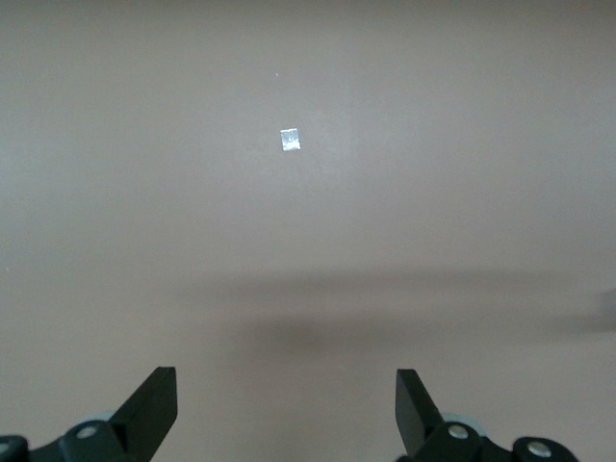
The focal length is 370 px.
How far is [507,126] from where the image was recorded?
0.526m

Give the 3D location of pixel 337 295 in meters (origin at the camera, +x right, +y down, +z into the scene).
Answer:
(0.039, 0.089, 0.558)

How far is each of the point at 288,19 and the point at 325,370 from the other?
0.513 m

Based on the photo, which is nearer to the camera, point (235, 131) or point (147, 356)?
point (235, 131)

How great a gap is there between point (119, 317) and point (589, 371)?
72.2 centimetres

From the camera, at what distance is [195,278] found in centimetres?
56.0

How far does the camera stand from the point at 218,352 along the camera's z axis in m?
0.572

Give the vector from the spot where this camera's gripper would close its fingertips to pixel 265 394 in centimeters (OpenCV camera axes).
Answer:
(-6.1, 18.5, 41.4)

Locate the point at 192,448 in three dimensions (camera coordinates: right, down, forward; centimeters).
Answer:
(-18.8, 34.0, 59.1)

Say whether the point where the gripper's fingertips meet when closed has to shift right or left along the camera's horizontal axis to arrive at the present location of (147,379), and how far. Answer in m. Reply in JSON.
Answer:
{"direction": "left", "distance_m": 0.050}

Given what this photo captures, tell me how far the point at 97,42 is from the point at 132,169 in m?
0.183

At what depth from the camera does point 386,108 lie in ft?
1.728

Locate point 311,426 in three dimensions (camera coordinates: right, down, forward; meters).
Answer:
(0.001, 0.301, 0.582)

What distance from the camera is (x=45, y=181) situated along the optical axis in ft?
1.800

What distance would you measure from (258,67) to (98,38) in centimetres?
23.1

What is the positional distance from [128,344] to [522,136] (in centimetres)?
66.2

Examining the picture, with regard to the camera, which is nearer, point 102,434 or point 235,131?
point 102,434

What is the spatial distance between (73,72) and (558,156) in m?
0.705

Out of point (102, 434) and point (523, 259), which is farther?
point (523, 259)

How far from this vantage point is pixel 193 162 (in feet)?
1.775

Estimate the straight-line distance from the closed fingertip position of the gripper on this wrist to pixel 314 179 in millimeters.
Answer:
402

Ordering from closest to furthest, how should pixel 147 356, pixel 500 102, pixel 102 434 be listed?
pixel 102 434 < pixel 500 102 < pixel 147 356

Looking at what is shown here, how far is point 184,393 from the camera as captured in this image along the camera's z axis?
0.581 metres

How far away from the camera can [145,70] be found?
20.78 inches

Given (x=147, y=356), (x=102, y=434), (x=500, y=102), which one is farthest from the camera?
(x=147, y=356)

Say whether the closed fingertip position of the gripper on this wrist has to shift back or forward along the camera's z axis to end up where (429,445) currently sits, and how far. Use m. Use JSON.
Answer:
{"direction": "back", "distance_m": 0.064}

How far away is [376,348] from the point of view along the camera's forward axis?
56.6 centimetres
